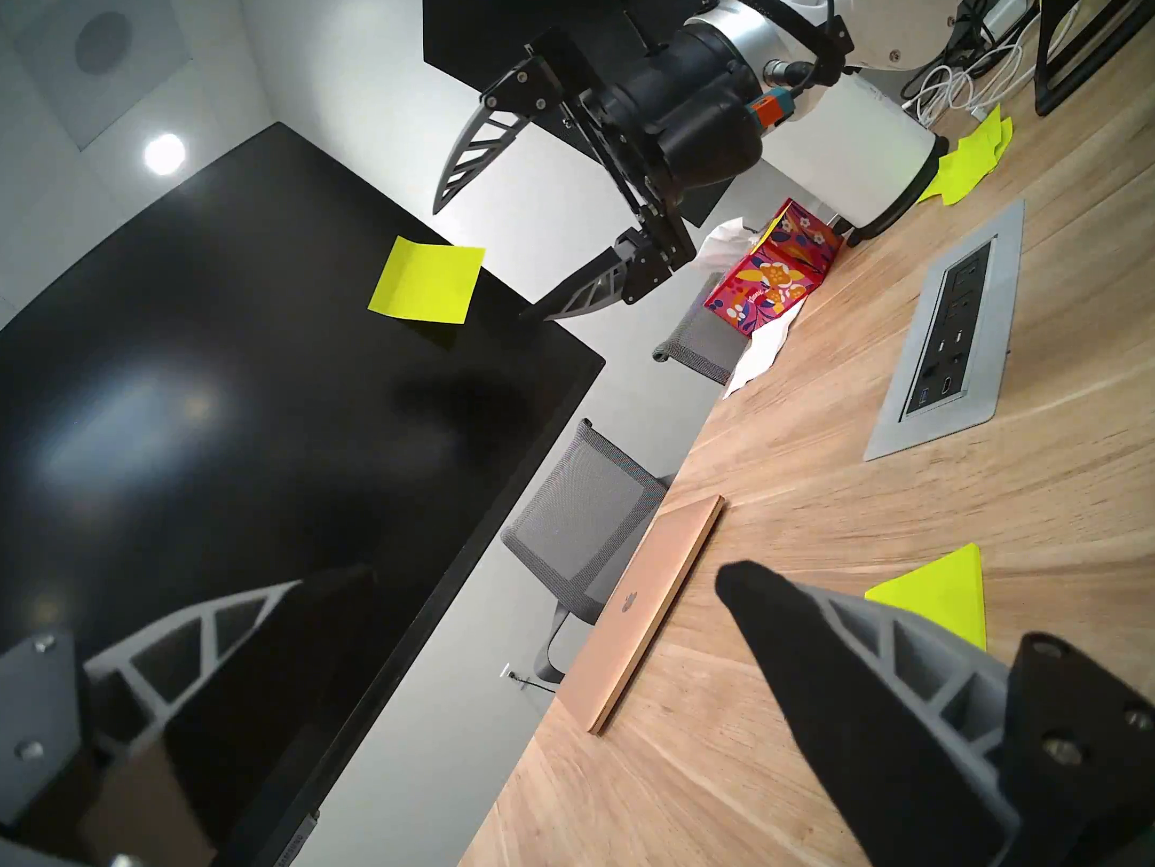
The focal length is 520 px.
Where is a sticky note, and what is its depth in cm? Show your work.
Position in the image: (427, 279)
Edges: (380, 275), (474, 288)
Apparent size = sqrt((474 - 380)^2 + (288 - 275)^2) = 95 px
Physical size: about 7.7 cm
Distance = focal length * physical size / apparent size = 520 * 7.7 / 95 = 42.1 cm
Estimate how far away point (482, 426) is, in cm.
38.3
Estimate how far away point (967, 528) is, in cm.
26.0
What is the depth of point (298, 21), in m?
1.667
